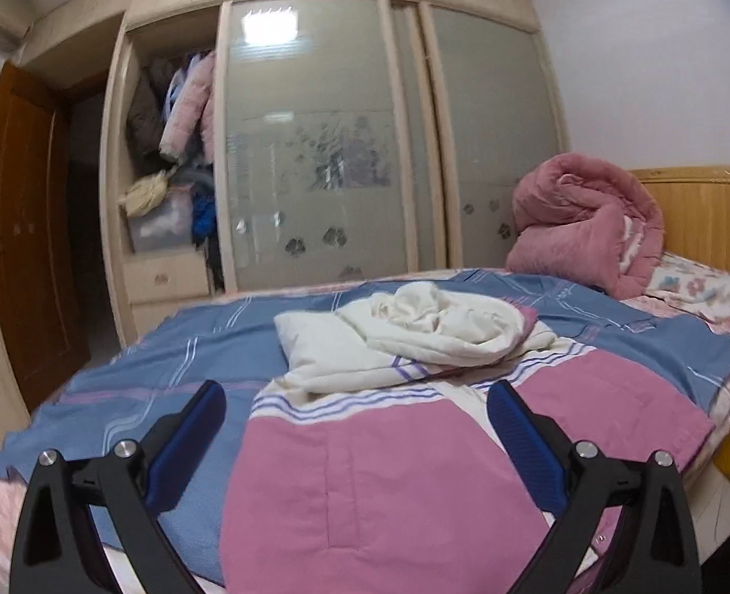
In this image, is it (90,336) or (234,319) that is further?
(90,336)

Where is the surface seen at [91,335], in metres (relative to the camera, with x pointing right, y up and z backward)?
(-2.195, -0.328, -1.863)

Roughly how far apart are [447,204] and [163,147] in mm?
1274

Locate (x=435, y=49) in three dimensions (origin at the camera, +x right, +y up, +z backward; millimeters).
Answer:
(357, 1205, -1194)

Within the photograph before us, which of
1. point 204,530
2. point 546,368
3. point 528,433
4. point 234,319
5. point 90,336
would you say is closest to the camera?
point 528,433

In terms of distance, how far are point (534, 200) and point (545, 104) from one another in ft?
2.952

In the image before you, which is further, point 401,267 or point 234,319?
point 401,267

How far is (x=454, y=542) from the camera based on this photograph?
174 millimetres

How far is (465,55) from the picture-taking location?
1232 millimetres

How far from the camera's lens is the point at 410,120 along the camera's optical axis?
1277mm

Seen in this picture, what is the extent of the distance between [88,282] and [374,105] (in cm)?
251.8

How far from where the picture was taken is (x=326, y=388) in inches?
15.46

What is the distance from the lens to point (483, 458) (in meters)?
0.258

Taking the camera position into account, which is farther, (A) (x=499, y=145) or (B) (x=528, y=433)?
(A) (x=499, y=145)

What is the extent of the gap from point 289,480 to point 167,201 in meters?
1.365

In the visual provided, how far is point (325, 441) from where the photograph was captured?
0.942 ft

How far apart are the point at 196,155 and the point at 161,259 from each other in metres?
0.515

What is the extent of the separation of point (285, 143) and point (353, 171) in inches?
12.06

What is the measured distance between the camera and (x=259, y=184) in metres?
1.187

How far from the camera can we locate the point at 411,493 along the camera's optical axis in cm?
22.1

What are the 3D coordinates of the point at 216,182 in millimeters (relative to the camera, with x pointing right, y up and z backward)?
(-595, 459, -1134)

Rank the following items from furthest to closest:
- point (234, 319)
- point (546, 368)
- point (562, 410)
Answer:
1. point (234, 319)
2. point (546, 368)
3. point (562, 410)

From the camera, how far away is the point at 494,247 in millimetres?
1467
